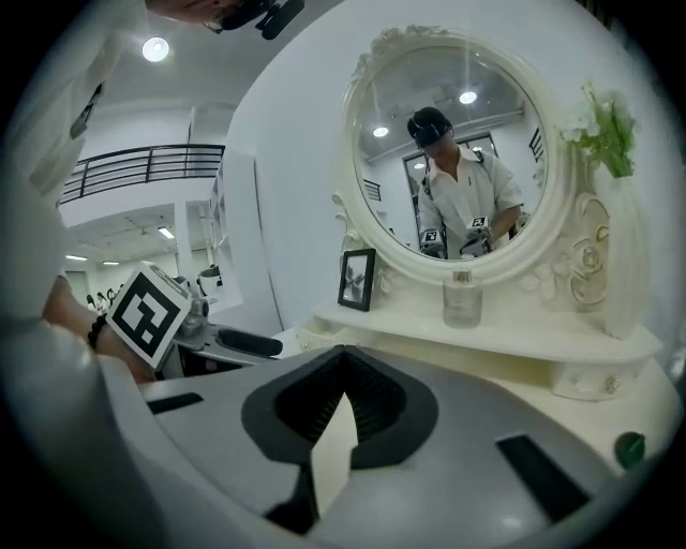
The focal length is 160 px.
Distance of the point at [283, 336] from the lens?
=> Relative to the camera, the point at [283, 336] sits at a depth of 50.2 centimeters.
Can you tell how far the point at [344, 247] is from the camera?
=> The distance between the lens and the point at [344, 247] is 49.3 centimeters.
How far would I have to move to get from the point at [262, 276] to the point at [283, 336] in a straight line?
=> Measured point to point, the point at [262, 276] and the point at [283, 336] are 82.2 centimeters apart.
